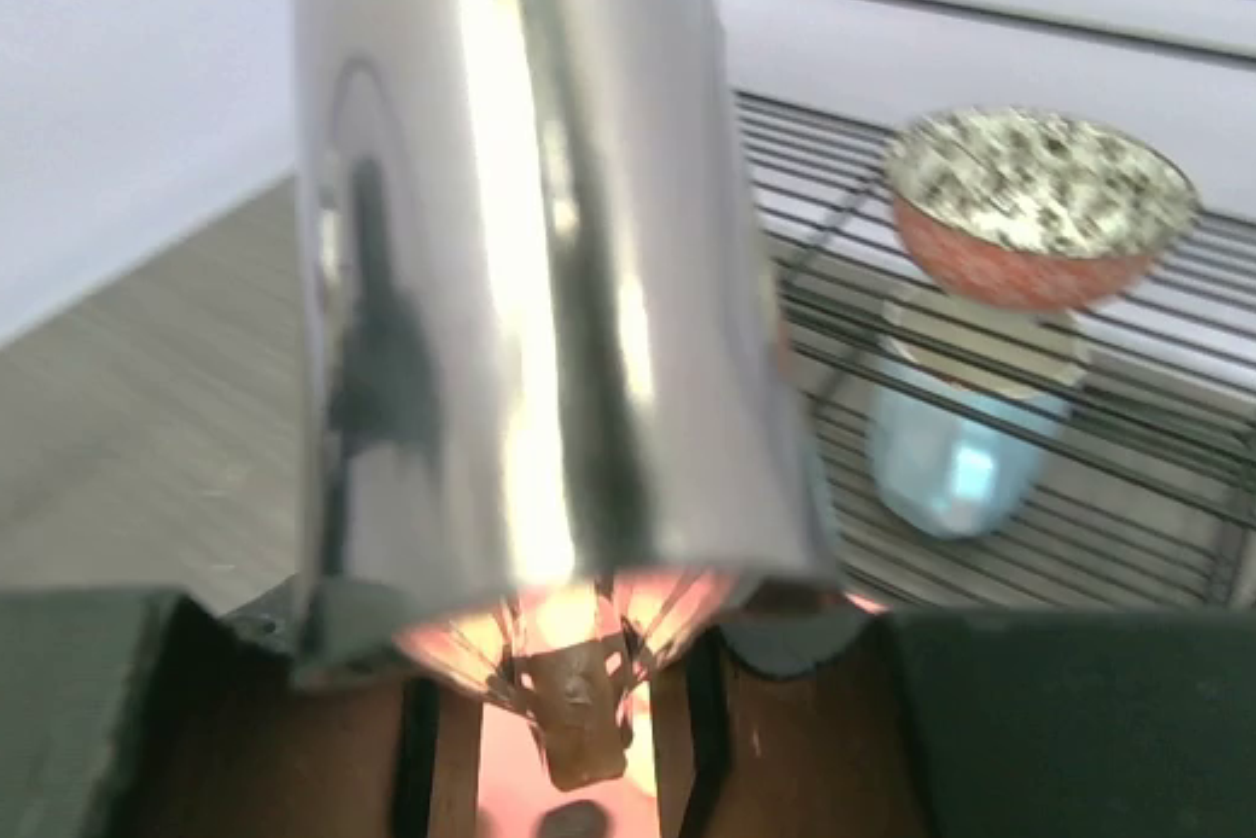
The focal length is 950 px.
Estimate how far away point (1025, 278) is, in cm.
34.3
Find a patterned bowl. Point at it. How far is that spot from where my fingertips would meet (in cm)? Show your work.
Where the fingertips would meet: pixel (570, 466), depth ≈ 14.9 cm
Patterned bowl: pixel (1027, 208), depth ≈ 42.2 cm
Forward = object depth - fingertip depth = 42.2 - 14.9 = 27.3 cm
Right of the fingertips ≈ 20.0 cm
Down from the fingertips ≈ -8.2 cm
Straight-line distance = √(forward² + right² + down²) = √(27.3² + 20.0² + (-8.2)²) = 34.8 cm
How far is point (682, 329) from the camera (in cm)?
6.8
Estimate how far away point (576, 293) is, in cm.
6.7
